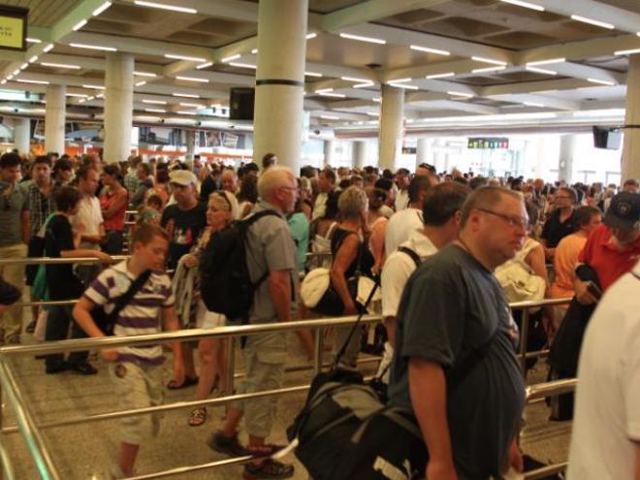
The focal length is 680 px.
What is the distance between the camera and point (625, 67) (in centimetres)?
2014

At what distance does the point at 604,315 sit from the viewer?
5.40 ft

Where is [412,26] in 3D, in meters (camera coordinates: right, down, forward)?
(2.12, -4.91, 15.75)

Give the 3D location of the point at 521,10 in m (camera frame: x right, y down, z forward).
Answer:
(4.00, -4.57, 13.71)

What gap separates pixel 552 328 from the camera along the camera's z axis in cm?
595

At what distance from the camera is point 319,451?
7.46 feet

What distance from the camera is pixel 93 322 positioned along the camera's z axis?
11.9 feet

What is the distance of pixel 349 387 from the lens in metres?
2.43

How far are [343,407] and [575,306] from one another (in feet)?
9.58

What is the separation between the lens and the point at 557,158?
180ft

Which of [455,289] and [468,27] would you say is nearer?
[455,289]

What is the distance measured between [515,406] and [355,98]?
32.8m

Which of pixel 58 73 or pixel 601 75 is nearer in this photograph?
pixel 601 75

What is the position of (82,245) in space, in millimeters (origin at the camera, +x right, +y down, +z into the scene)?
(-2431, 60, 6899)

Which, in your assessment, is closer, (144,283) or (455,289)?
(455,289)

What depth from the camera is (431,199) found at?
3126 millimetres

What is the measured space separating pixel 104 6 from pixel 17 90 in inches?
1021

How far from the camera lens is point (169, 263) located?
6.27m

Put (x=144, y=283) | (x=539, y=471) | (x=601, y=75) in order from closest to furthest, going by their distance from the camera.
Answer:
(x=539, y=471) < (x=144, y=283) < (x=601, y=75)

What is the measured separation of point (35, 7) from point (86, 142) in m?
34.5

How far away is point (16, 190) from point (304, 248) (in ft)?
10.3

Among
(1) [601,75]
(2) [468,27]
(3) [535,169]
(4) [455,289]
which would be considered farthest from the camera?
(3) [535,169]

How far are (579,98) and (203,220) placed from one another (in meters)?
27.7
